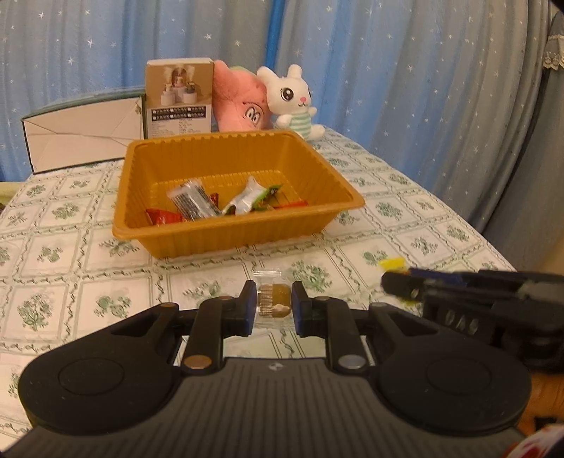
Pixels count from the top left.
Between the pink plush toy at (239,102) and the orange plastic tray at (317,160), the more distant from the lens is the pink plush toy.
The white rabbit plush at (296,102) sits 0.51m from the camera.
In camera coordinates, the brown product box at (179,98) has a depth of 0.44m.
